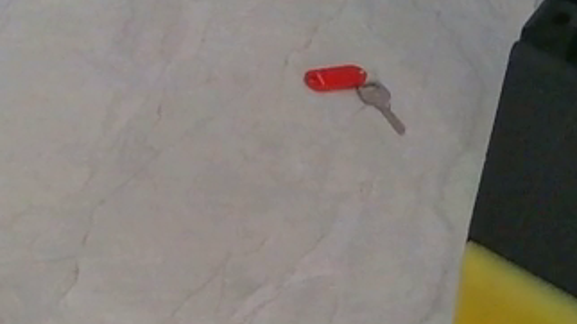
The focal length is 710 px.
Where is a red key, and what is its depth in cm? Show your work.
Position in the image: (335, 77)
Edges: (305, 77), (366, 77)
Span in the image = 366 - 305 = 61 px
Physical span ≈ 4.7 cm
Depth = focal length * physical span / span in the image = 710 * 4.7 / 61 = 54.7 cm
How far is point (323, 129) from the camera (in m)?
0.49
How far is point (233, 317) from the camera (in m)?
0.39
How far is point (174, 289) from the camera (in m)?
0.40
